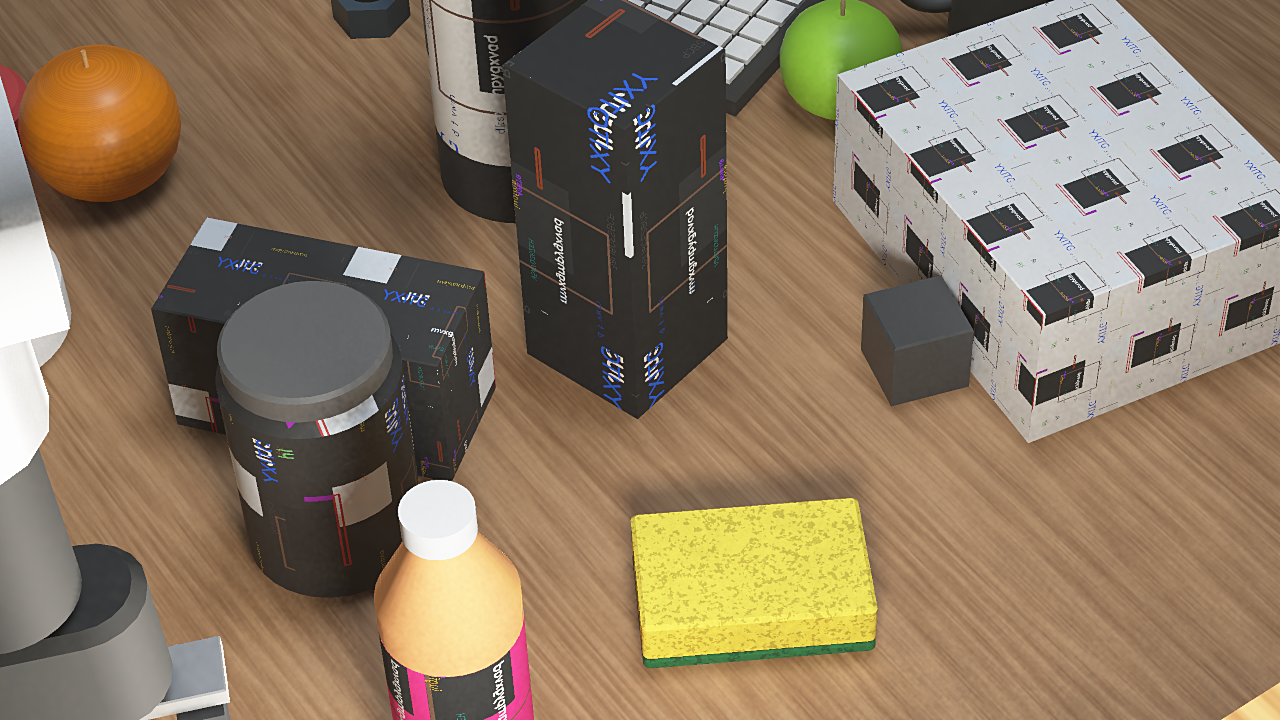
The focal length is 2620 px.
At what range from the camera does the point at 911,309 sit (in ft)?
4.15

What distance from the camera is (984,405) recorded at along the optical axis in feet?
4.18

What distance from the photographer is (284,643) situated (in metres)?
1.19

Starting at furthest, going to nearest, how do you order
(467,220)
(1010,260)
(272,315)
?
(467,220)
(1010,260)
(272,315)

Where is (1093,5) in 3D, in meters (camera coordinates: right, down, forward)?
(0.234, -0.183, 1.348)

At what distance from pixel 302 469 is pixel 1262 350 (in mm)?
485

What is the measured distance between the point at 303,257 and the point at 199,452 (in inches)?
4.35

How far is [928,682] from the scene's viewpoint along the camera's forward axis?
1.16 m

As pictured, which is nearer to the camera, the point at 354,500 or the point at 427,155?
the point at 354,500

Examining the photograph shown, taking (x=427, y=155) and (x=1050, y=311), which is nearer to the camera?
(x=1050, y=311)

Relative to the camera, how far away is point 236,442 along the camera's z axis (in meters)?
1.14

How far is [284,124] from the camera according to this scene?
1.44 metres

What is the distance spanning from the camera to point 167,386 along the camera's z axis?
1.30m

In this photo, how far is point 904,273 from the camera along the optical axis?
1.32 meters

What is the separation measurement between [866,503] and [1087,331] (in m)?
0.13

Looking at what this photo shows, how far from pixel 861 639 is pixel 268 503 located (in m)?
0.27

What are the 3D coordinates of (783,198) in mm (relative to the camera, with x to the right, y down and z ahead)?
(76, -85, 1382)
